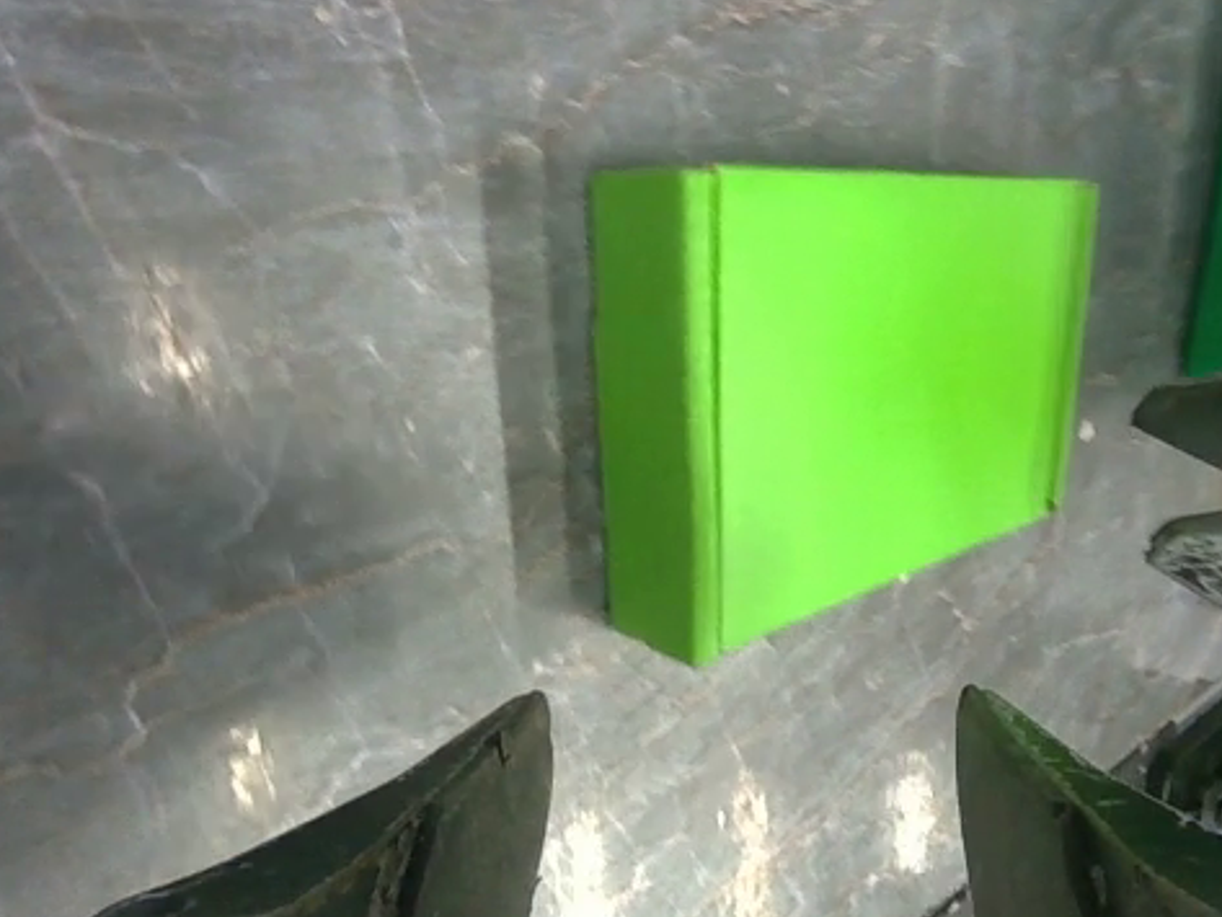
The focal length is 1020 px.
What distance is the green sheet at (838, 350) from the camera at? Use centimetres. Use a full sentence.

Measured from the camera, the green sheet at (838, 350) is 18.0 centimetres away.

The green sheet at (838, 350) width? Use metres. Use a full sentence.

A grasp on the green sheet at (838, 350) requires a jaw opening of about 0.079 metres.

